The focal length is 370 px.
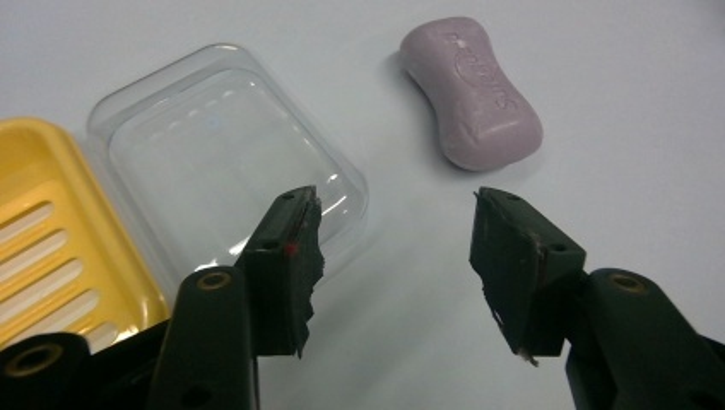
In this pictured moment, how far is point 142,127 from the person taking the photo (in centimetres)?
20.0

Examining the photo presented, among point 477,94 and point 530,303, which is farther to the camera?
point 477,94

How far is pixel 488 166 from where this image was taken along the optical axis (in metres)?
0.180

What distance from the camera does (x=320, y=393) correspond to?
0.153m

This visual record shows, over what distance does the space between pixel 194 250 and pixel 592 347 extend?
16.3cm

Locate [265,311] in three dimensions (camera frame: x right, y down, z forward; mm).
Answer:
(-20, 22, 76)

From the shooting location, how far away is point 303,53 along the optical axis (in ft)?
0.741

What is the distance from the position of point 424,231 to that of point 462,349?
56mm

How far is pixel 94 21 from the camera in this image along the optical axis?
231mm

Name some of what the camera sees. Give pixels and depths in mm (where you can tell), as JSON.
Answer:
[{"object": "pale purple soap bar", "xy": [471, 91], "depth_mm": 179}, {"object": "clear plastic lid", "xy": [226, 159]}, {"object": "yellow slotted soap dish", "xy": [55, 251], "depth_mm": 164}]

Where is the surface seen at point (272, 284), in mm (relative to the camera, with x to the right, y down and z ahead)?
(-18, 16, 75)

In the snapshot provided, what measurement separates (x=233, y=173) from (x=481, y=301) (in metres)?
0.137

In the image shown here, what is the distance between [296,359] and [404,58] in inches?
6.40

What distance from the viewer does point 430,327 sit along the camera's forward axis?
0.541 feet

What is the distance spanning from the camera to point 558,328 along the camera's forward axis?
0.075 meters

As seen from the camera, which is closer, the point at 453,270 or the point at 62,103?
the point at 453,270

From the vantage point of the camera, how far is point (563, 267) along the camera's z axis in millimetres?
72

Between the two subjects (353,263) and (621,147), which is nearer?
(353,263)
